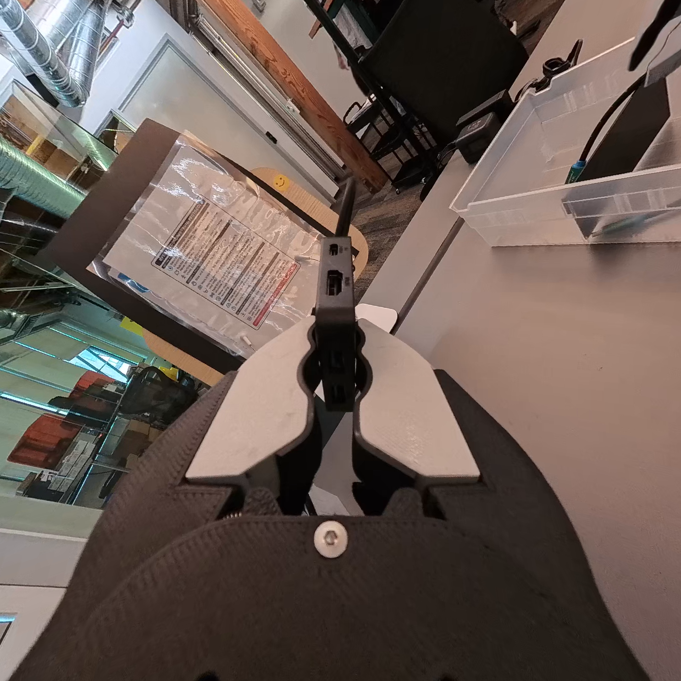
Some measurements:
How far is the laminated sheet seen at <206, 258> from where the picture was taken?
Options: 0.43 m | 0.29 m
0.43 m
Which one is more distant from the lens: the black HDMI switch seen at <336, 283> or the black lead seen at <346, 206>?
Options: the black HDMI switch | the black lead
the black lead
i need the depth for the surface at <462, 244>
Options: 0.32 m | 0.12 m | 0.51 m | 0.19 m
0.51 m
how far apart the black HDMI switch seen at <336, 283> and the black lead seen at <346, 206>
Round it.
0.06 m
Which one is farther, camera-wise: the surface at <209, 37> or the surface at <412, 385>?
Options: the surface at <209, 37> | the surface at <412, 385>
the surface at <209, 37>
Depth of the surface at <474, 393> from the viewer?
Options: 0.72 m | 0.35 m
0.35 m
Estimate the camera's range to the surface at <47, 586>.
Options: 8.74 m | 17.13 m | 2.27 m | 4.46 m
2.27 m
